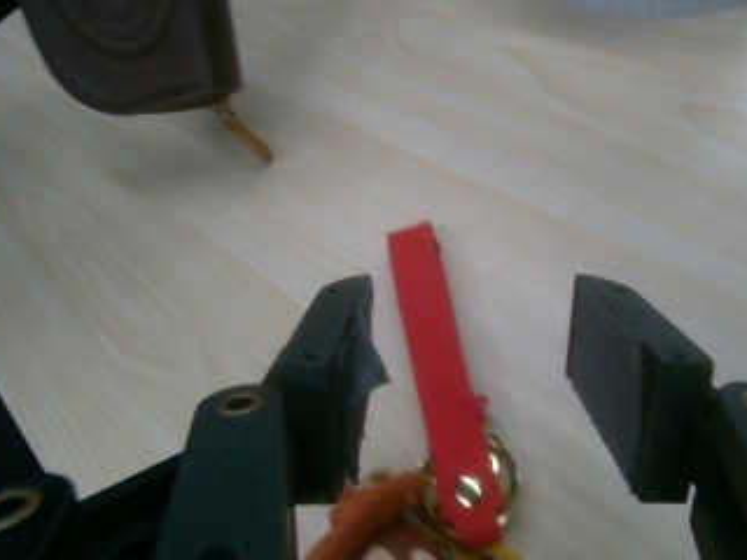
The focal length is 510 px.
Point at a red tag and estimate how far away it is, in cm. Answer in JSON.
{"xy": [454, 411], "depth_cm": 14.8}
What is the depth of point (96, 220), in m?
0.26
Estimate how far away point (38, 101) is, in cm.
33.7
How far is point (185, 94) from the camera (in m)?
0.21
